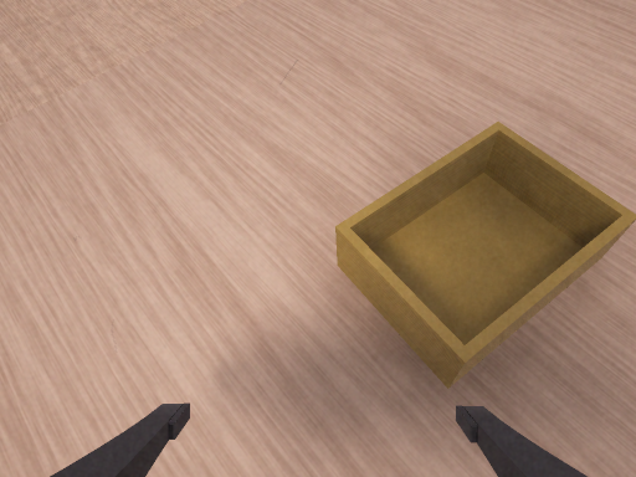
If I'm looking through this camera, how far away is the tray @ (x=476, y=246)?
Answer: 21.1 cm
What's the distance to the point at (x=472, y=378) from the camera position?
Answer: 18.1 cm
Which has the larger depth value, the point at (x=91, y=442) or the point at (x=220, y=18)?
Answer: The point at (x=220, y=18)
